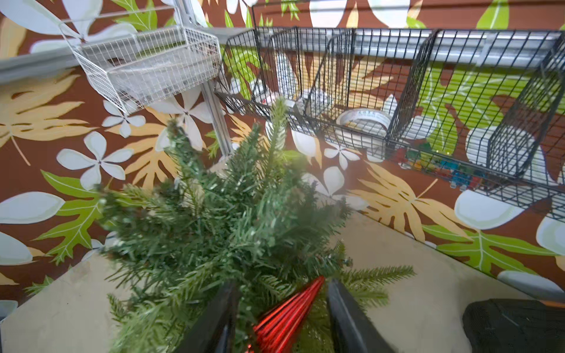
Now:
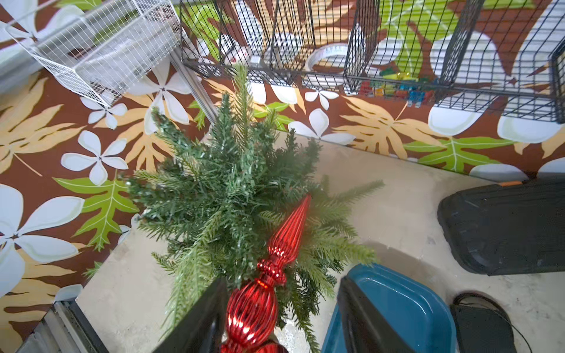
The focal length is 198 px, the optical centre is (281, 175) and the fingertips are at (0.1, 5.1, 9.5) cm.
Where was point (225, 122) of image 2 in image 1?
[250, 155]
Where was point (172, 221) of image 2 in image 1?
[148, 263]
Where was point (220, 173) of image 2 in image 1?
[228, 215]
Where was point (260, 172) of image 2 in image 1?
[285, 228]
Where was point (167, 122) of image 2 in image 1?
[183, 137]
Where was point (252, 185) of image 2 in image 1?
[270, 243]
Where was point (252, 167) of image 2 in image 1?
[276, 220]
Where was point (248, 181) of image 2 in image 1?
[266, 237]
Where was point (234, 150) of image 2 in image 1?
[251, 190]
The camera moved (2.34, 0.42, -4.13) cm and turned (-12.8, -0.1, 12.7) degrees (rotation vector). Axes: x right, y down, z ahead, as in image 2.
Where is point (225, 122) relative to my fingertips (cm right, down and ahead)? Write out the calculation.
Same point in image 1: (250, 155)
Lens distortion: small
With the camera's turn undone = (250, 155) rotated by (12.8, 0.1, -12.7) degrees = (240, 117)
Parallax in x = 240 - 225 = 15 px
Pixels from centre = 240 - 281 = -41 px
Depth = (focal length * move right - pixels from centre * move ahead) / parallax = (198 * 2.34 - (-41) * (-4.13)) / 15 = (463.32 - 169.33) / 15 = 293.99 / 15 = 19.6 cm
Right of the camera ~ -5.5 cm
Down from the camera ~ -5.0 cm
Offset = (right, down, depth) - fingertips = (-5.5, -5.0, 19.6) - (0.1, 5.1, 9.5) = (-5.6, -10.1, 10.1) cm
If I closed now, would that point be between the fingertips? no
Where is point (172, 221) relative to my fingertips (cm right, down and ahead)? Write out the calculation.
Same point in image 1: (148, 263)
Lens distortion: small
With the camera's turn undone = (148, 263) rotated by (12.8, 0.1, -12.7) degrees = (175, 238)
Parallax in y = 238 - 221 = 17 px
Pixels from centre = 238 - 175 = 63 px
Depth = (focal length * move down - pixels from centre * move ahead) / parallax = (198 * 0.42 - 63 * (-4.13)) / 17 = (83.16 - (-260.19)) / 17 = 343.35 / 17 = 20.2 cm
Right of the camera ~ -11.1 cm
Down from the camera ~ 4.3 cm
Offset = (right, down, depth) - fingertips = (-11.1, 4.3, 20.2) - (0.1, 5.1, 9.5) = (-11.2, -0.8, 10.7) cm
If I closed now, would that point be between the fingertips? no
